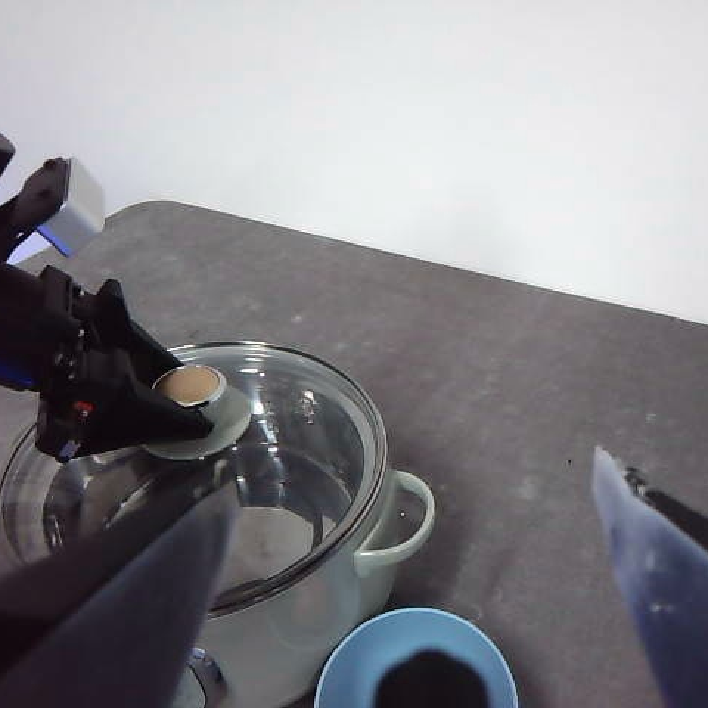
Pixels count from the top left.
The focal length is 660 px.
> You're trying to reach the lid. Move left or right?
left
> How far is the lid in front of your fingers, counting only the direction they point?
13.4 inches
